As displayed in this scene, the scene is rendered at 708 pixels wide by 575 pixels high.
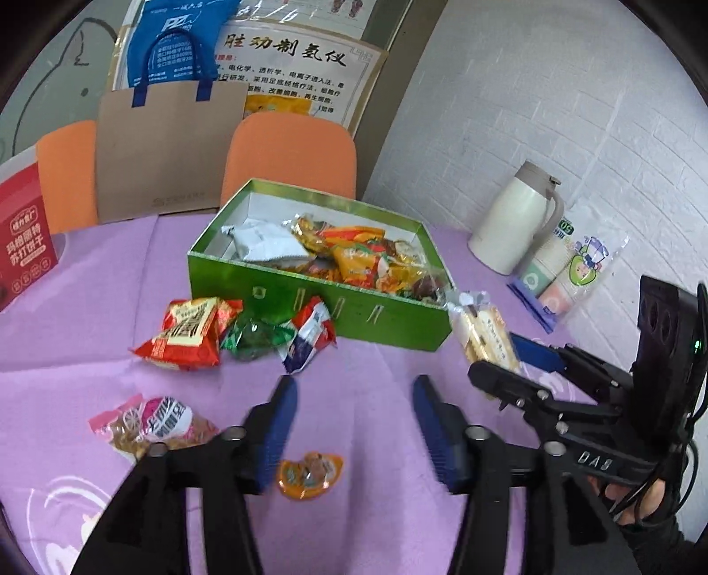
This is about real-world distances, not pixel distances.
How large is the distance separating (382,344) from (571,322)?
1.604 feet

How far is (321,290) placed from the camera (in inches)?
9.22

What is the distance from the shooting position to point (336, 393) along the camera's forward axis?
0.234m

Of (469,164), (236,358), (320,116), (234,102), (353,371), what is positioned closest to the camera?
(236,358)

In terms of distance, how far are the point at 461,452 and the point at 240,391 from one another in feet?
0.615

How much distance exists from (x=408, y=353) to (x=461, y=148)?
694 mm

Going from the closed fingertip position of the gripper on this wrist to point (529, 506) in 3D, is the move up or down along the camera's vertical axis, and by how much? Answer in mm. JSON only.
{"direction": "down", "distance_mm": 24}

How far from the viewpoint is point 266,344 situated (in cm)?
22.2

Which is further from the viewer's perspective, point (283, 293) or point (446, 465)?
point (283, 293)

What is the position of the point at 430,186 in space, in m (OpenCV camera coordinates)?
(0.244, -0.406, 0.801)

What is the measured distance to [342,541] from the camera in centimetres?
14.4

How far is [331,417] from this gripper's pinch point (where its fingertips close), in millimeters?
104

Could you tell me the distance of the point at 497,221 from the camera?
500 mm

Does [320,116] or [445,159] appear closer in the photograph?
[445,159]

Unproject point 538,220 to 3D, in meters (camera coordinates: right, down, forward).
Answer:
(0.380, -0.188, 0.451)

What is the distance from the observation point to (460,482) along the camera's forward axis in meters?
0.062

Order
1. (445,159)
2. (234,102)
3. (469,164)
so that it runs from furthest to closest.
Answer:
(445,159) > (469,164) > (234,102)

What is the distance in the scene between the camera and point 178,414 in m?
0.144

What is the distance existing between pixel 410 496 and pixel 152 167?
0.822m

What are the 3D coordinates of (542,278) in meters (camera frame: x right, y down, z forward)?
(0.383, -0.067, 0.462)

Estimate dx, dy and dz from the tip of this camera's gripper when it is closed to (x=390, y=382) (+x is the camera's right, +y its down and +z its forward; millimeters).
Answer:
(35, 35, 131)

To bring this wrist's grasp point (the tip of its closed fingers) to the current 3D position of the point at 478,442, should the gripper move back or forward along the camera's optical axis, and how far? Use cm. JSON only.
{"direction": "back", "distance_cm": 6.1}

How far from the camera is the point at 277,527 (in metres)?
0.139

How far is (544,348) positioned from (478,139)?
0.704 metres

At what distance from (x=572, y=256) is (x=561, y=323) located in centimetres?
16.2

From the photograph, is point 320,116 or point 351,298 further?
point 320,116

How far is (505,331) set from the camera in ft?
0.594
